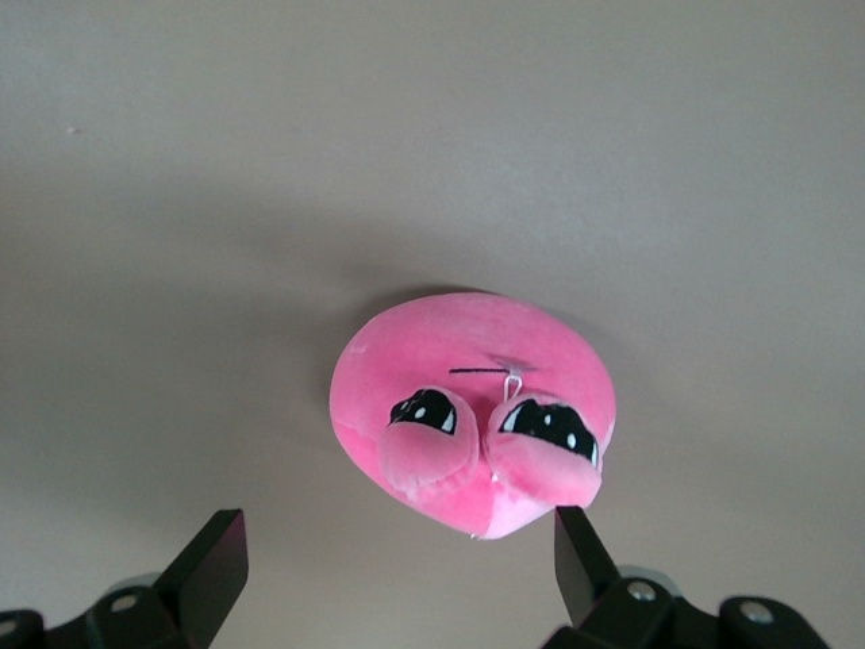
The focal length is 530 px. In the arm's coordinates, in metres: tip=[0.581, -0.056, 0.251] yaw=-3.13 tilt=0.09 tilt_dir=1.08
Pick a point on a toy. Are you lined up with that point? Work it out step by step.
Toy: pixel (473, 406)
Going straight down, the gripper lands at: (418, 420)
Error right in the image ≈ 0.027 m
Error up in the image ≈ -0.004 m
Image right, in the arm's axes = (cos(yaw), sin(yaw)) = (cos(-3.13), sin(-3.13)) = (-1.000, -0.012)
Image up, in the arm's axes = (-sin(yaw), cos(yaw)) = (0.012, -1.000)
Move = error right * image right + error up * image up = 0.027 * (-1.000, -0.012) + (-0.004) * (0.012, -1.000) = (-0.027, 0.004) m
Target = tip + move = (0.581, -0.056) + (-0.027, 0.004) = (0.554, -0.052) m
Length of the move = sqrt((-0.027)^2 + 0.004^2) = 0.027 m
Lined up (within 0.02 m)? 0.027 >= 0.02, so no
